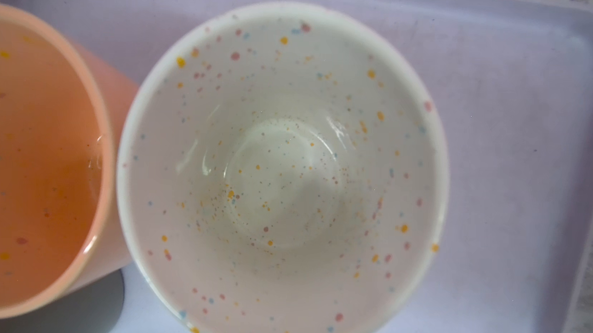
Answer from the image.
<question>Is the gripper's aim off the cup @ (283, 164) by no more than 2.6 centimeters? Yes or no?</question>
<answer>no</answer>
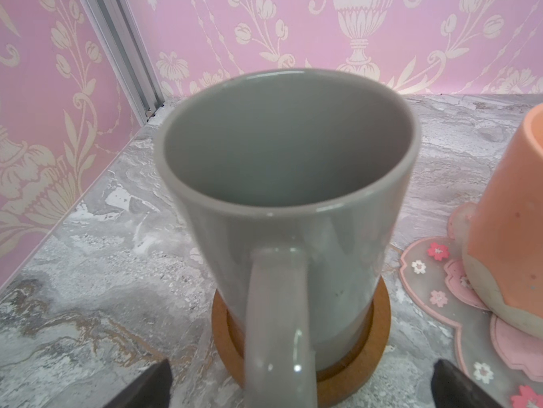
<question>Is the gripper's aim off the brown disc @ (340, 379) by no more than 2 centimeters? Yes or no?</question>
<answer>no</answer>
